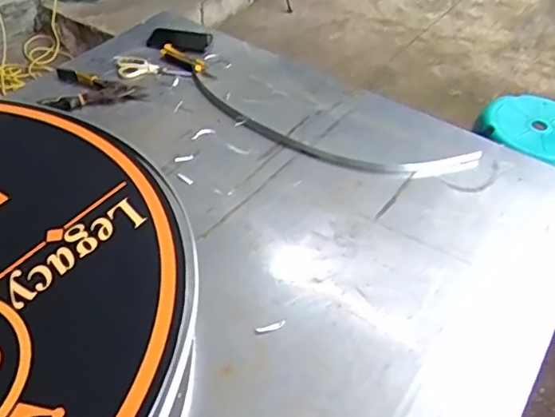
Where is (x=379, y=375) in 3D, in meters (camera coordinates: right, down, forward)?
(0.158, 0.256, 0.865)

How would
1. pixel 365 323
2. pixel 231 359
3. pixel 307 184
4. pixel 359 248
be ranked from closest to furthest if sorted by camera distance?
pixel 231 359
pixel 365 323
pixel 359 248
pixel 307 184

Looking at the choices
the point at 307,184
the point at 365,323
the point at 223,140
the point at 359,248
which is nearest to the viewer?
the point at 365,323

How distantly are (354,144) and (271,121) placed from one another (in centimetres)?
27.9

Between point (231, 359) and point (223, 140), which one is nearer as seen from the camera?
point (231, 359)

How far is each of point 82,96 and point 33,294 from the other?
0.71 meters

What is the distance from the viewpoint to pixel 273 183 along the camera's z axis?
1.16 m

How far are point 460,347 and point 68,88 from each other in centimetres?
107.2

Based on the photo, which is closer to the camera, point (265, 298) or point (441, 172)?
point (265, 298)

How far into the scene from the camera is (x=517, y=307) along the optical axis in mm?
931

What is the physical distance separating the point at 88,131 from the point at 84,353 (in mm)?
454

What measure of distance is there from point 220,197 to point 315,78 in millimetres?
483

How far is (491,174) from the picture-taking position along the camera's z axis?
3.907ft

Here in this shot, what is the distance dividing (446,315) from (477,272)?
136 mm

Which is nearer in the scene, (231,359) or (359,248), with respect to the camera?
(231,359)

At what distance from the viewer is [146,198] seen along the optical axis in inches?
34.37

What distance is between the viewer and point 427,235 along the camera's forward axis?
1.06m

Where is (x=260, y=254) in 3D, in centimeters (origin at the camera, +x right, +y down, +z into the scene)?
(-3.1, 8.4, 102.6)

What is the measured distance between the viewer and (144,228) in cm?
83.1

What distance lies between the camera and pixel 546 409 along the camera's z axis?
1.60 metres

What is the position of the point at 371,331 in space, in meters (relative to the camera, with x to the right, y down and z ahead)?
(0.152, 0.200, 0.910)

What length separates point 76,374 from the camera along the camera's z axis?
65.0 cm

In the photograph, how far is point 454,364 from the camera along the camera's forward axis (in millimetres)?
878
